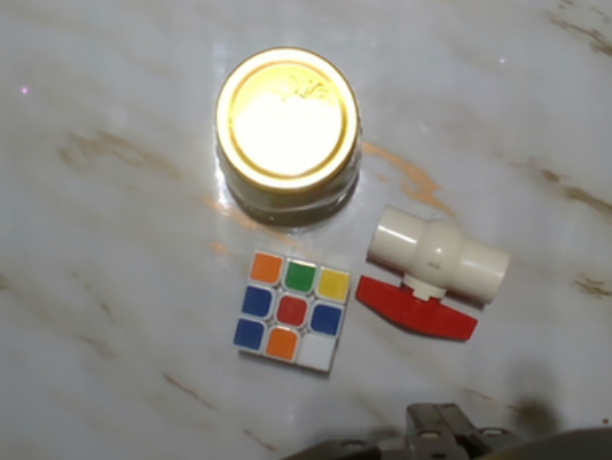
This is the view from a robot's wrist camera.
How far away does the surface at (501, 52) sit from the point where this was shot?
~45.1 centimeters.

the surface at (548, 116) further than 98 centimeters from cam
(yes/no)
No.

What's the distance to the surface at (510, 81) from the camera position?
~44.9 centimeters.

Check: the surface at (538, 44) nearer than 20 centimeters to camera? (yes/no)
No.

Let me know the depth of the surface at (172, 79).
~45.0 centimeters.

